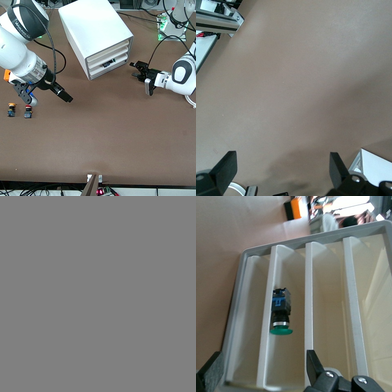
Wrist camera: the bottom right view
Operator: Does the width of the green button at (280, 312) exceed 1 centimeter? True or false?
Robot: True
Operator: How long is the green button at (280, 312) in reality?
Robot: Approximately 8.0 centimeters.
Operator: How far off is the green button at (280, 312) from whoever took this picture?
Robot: It's 27.2 centimeters away.
